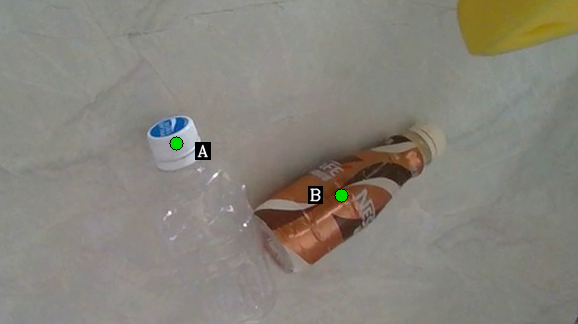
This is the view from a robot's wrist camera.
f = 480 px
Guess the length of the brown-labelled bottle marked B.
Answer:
163 mm.
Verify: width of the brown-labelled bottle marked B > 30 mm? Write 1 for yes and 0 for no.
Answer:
1
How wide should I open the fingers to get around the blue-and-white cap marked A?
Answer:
30 mm.
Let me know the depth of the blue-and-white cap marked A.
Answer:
282 mm.
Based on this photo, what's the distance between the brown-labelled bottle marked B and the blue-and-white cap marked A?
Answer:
128 mm.
